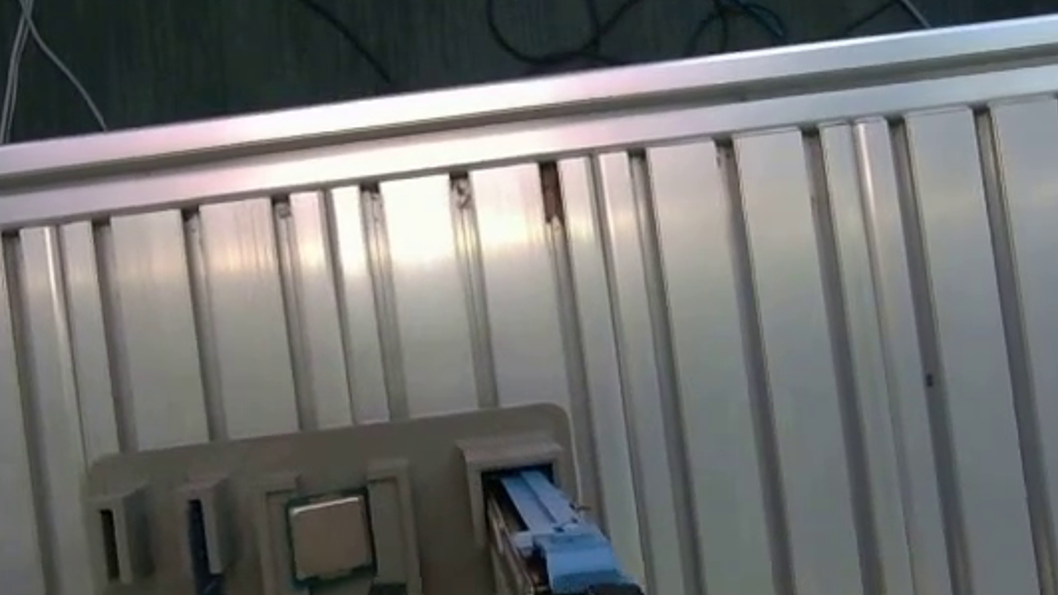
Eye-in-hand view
(1) Jaw opening for the small square silver chip in centimeters?
Solution: 3.3 centimeters
(2) depth of the small square silver chip
(in centimeters)
Solution: 32.7 centimeters
